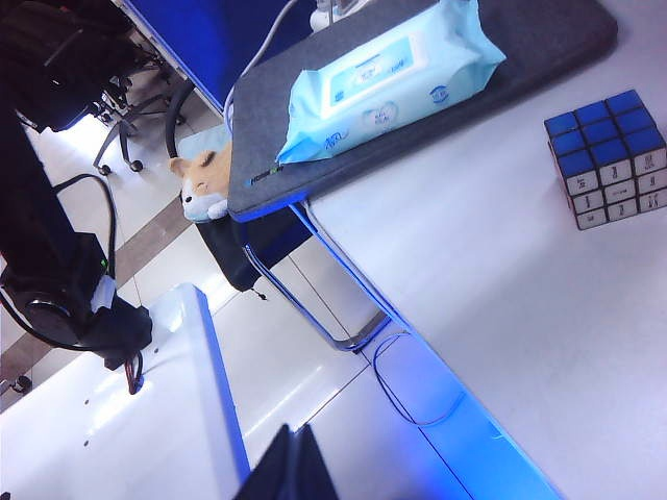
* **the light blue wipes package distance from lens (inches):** 16.7
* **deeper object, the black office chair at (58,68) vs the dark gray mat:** black office chair
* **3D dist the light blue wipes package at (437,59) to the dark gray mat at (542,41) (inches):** 4.0
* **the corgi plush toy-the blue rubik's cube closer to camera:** blue rubik's cube
